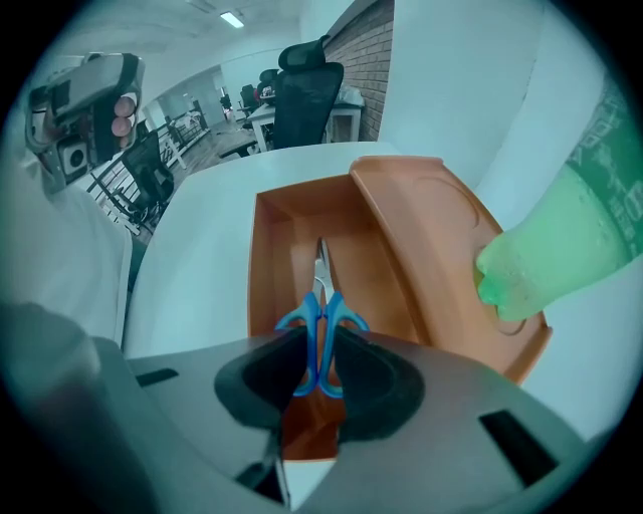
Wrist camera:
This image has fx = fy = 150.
1. Which one is deeper in the image, the orange box at column 269, row 271 or the spot at pixel column 226, row 188? Format: JSON
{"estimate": "spot at pixel column 226, row 188"}
2. Depth of the spot at pixel column 313, row 146 from the viewer? [inches] Format: JSON
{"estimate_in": 13.2}
3. Give the depth of the spot at pixel column 204, row 198 relative to the camera. [inches] Format: JSON
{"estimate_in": 10.2}
